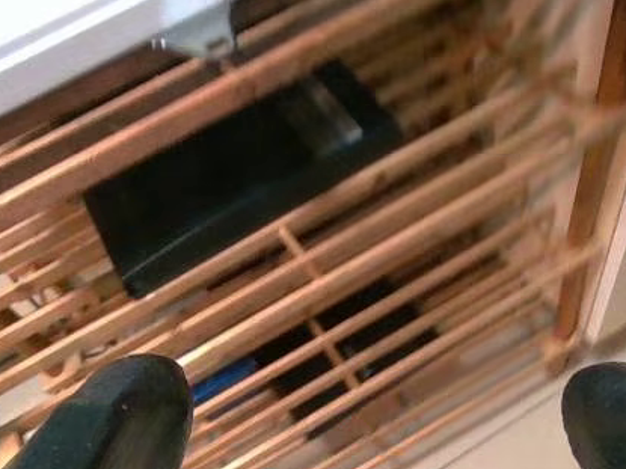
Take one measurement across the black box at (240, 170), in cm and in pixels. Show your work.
Real span ≈ 24.2 cm
Edge pixels: (106, 249), (372, 94)
Span in pixels = √((372 − 106)² + (249 − 94)²) = 308 px
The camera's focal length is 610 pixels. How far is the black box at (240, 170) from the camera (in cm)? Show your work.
Depth = focal length × real span / span in pixels = 610 × 24.2 / 308 = 47.9 cm
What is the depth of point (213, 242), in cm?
46.0
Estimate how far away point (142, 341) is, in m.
0.477
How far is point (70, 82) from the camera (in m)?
0.306
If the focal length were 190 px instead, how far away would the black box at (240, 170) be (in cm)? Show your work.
Depth = focal length × real span / span in pixels = 190 × 24.2 / 308 = 14.9 cm
